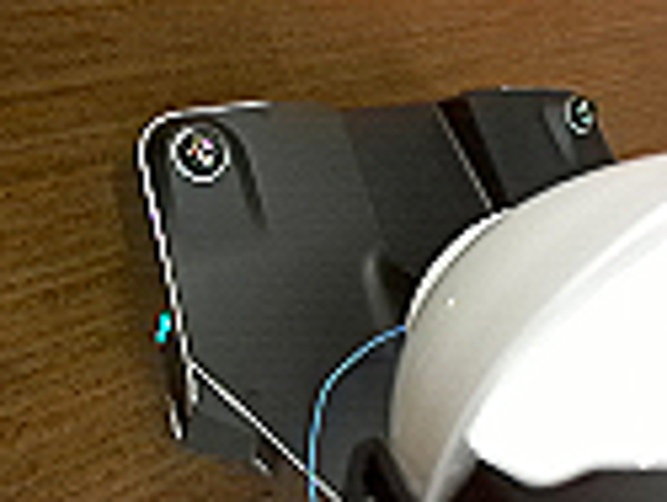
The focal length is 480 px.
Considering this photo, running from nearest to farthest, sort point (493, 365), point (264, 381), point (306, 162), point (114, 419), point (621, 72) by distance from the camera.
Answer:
point (493, 365) → point (264, 381) → point (306, 162) → point (114, 419) → point (621, 72)

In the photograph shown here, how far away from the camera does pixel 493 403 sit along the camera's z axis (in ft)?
0.60

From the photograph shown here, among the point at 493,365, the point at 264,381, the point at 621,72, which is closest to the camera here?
the point at 493,365

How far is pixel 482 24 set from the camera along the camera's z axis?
1065mm

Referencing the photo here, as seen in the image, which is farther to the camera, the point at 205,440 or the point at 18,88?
the point at 18,88

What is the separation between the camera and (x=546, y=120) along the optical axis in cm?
68.3

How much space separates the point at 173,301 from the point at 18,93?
517 millimetres

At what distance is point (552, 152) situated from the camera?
66.9 centimetres

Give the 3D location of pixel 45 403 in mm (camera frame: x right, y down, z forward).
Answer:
(-390, 206, 647)

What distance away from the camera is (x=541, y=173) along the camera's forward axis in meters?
0.65

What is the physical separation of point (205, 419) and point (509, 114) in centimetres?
54.1

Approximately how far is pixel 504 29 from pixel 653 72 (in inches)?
18.18

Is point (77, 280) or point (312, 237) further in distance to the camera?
point (77, 280)

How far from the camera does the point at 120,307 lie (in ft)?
2.27

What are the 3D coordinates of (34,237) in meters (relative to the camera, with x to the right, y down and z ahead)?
(-0.425, -0.019, 0.681)

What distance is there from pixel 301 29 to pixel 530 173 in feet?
1.68

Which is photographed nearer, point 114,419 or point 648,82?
point 114,419

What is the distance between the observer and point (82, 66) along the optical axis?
747 mm

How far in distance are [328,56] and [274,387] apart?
679mm

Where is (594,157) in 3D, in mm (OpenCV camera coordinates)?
(370, -132, 692)

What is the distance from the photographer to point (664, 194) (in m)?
0.15

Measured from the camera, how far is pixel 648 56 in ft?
4.09

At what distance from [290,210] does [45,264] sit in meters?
0.42
